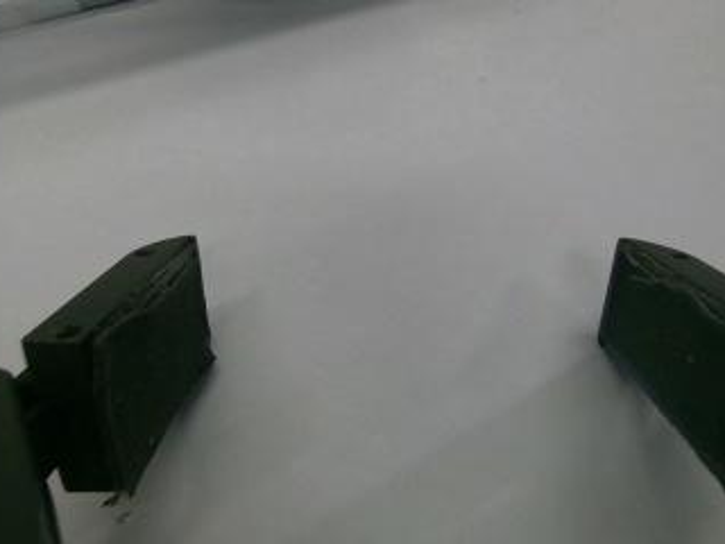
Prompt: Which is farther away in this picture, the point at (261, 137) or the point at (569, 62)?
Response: point at (569, 62)

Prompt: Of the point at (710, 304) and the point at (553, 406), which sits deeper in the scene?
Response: point at (553, 406)

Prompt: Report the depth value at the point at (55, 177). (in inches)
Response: 5

